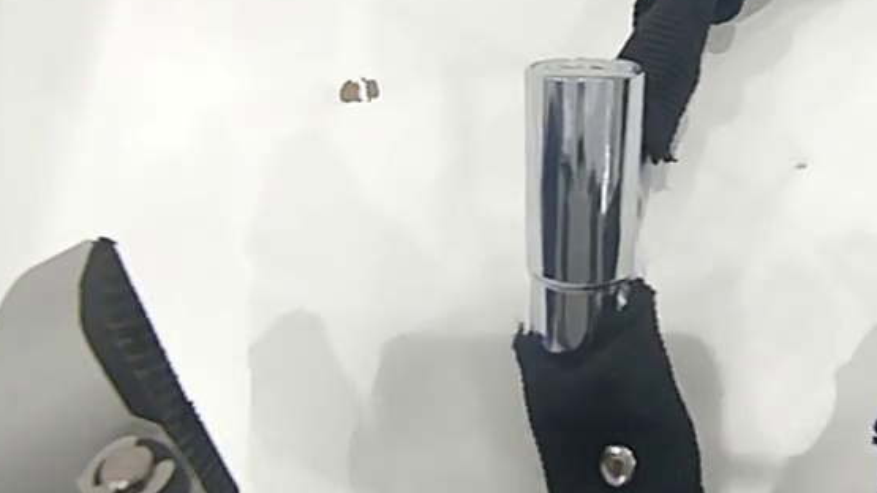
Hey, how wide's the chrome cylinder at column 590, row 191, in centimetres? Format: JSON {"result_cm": 1.8}
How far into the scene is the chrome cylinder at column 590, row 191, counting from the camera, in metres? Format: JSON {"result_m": 0.116}
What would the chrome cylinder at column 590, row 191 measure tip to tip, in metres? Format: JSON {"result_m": 0.045}
